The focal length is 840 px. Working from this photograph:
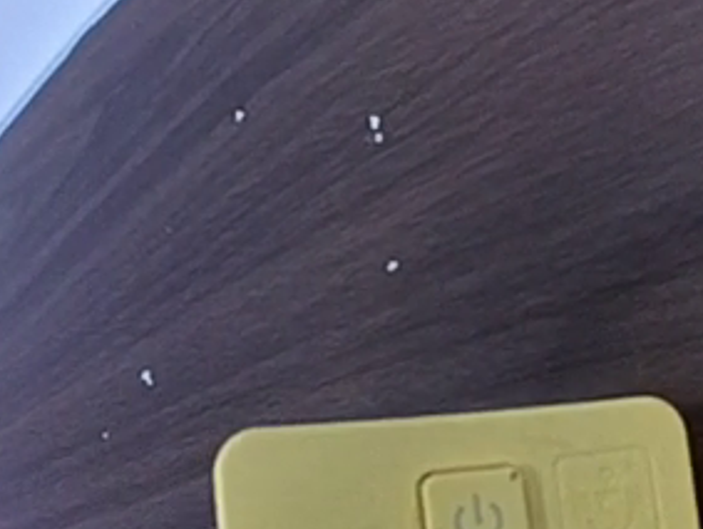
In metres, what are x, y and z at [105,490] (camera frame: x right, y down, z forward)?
(-0.085, 0.075, 0.272)

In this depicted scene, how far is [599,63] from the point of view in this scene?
164 millimetres

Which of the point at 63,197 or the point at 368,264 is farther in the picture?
the point at 63,197

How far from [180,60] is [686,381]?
20.6 centimetres

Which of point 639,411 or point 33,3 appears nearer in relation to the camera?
point 639,411

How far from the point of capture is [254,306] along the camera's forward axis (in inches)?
8.98

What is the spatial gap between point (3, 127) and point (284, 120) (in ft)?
0.762

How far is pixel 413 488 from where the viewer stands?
0.092 m

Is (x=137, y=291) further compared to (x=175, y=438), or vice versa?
(x=137, y=291)

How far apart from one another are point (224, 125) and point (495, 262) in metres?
0.114

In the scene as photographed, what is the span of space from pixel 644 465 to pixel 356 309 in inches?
4.35

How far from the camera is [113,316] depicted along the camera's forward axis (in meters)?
0.284

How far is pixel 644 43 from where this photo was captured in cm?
15.7

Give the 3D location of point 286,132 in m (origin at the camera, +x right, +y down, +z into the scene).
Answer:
(-0.018, -0.036, 0.232)

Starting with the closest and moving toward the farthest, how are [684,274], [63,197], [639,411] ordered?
[639,411] → [684,274] → [63,197]

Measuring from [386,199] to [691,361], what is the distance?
8.6 centimetres

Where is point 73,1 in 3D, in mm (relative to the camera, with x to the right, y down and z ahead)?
(-128, -116, 355)

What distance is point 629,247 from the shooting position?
6.00 inches

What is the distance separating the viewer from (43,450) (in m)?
0.310

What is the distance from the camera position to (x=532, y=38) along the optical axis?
0.582 feet

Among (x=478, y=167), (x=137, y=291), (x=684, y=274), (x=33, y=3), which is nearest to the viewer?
(x=684, y=274)

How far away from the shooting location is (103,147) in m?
0.312

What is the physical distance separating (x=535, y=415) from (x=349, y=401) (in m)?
0.104
